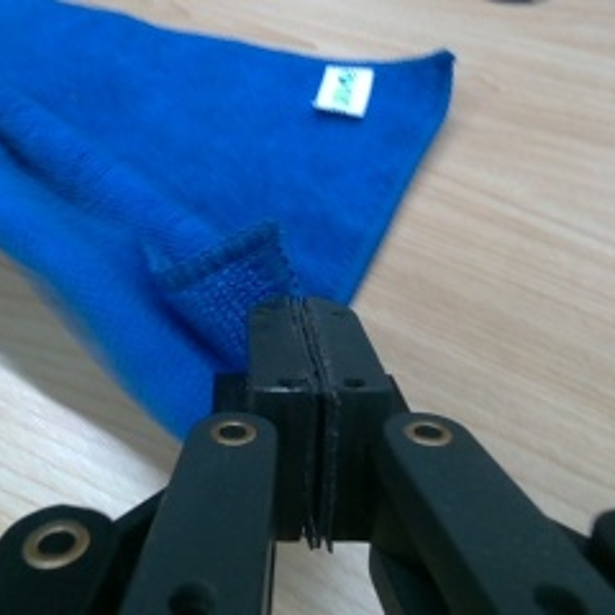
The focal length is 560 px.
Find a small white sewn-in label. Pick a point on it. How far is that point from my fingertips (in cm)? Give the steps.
Where the fingertips would meet: at (291, 339), depth: about 11.2 cm
Small white sewn-in label: at (344, 93), depth: about 23.1 cm
Ahead = object depth - fingertip depth = 23.1 - 11.2 = 11.9 cm
Right of the fingertips: about 3.1 cm
Down from the fingertips: about -9.5 cm
Total distance = sqrt(ahead^2 + right^2 + down^2) = sqrt(11.9^2 + 3.1^2 + (-9.5)^2) = 15.5 cm
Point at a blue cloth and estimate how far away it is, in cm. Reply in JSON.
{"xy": [121, 144], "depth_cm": 22.3}
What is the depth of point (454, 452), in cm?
6.6
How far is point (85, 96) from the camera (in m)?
0.24
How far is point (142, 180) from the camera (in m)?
0.20
